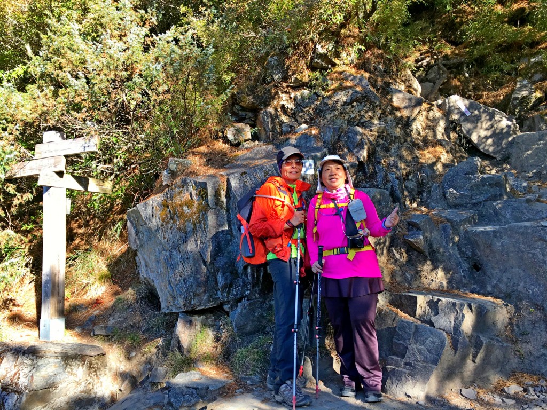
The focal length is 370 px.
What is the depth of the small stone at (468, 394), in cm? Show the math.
Opposite edges: (459, 393), (477, 393)
True size ≈ 21.0 cm
Size in pixels = 477 − 459 = 18 px
Distance from the camera = focal length × true size ÷ size in pixels = 370 × 21.0 ÷ 18 = 431.7 cm
